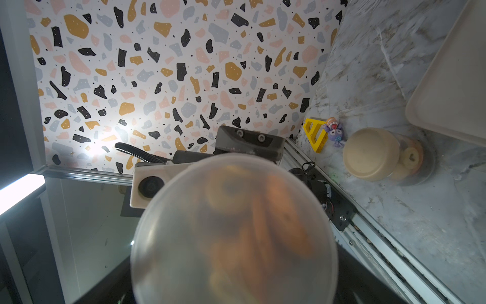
### Would the cream lid seen at x=370, y=155 remain out ahead of the end effector after it moves 400 mm forward? Write 1 for yes and 0 for no.
0

### Work out how far left or right the cream lid seen at x=370, y=155 is from the claw. I need it in millimetres.
207 to the right

